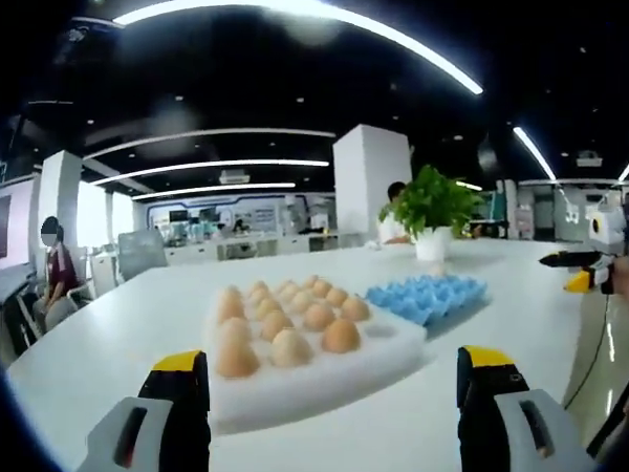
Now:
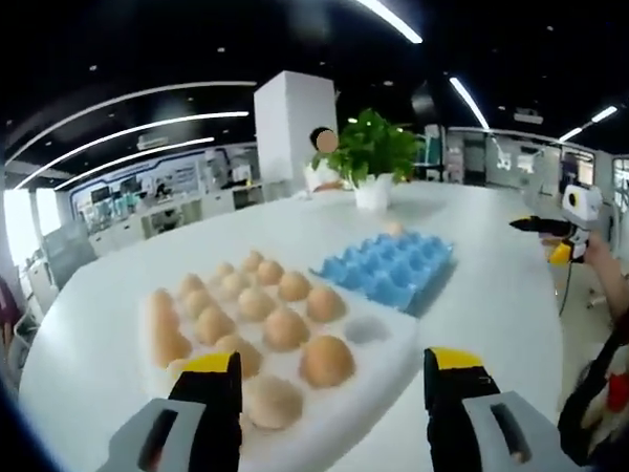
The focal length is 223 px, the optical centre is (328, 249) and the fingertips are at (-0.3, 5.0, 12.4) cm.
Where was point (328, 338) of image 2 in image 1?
[345, 322]
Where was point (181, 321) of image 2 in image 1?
[246, 307]
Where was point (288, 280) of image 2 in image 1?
[333, 293]
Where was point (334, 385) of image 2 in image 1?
[339, 353]
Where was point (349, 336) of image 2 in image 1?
[365, 331]
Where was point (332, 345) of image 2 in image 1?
[346, 326]
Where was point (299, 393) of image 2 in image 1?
[312, 353]
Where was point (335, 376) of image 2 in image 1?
[342, 347]
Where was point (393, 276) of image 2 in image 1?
[419, 302]
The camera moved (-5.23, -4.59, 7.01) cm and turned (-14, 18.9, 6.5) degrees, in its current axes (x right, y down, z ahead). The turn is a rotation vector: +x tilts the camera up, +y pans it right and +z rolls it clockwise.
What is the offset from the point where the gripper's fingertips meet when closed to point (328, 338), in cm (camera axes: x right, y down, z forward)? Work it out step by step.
Match in image 1: (345, 322)
Lens distortion: small
Without the rotation = (345, 322) rotated by (14, -18.9, -6.5) degrees = (276, 268)
Parallax in y = 268 - 338 = -70 px
Pixels from centre = 268 - 249 = 19 px
Depth = (focal length * move down - pixels from centre * move ahead) / parallax = (223 * (-4.59) - 19 * 7.01) / (-70) = (-1023.57 - 133.19) / (-70) = -1156.76 / (-70) = 16.5 cm
Right of the camera: about 0.0 cm
Down from the camera: about 7.0 cm
From the fingertips = (right, down, depth) - fingertips = (0.0, 7.0, 16.5) - (-0.3, 5.0, 12.4) = (0.3, 2.0, 4.1) cm
Between the fingers? no
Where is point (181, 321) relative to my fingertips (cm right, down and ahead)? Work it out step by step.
Match in image 1: (246, 307)
Lens distortion: too large to triangulate
Depth by eye: about 20.0 cm
Right of the camera: about -16.4 cm
Down from the camera: about 8.1 cm
From the fingertips = (right, down, depth) - fingertips = (-16.4, 8.1, 20.0) - (-0.3, 5.0, 12.4) = (-16.1, 3.1, 7.6) cm
Between the fingers? no
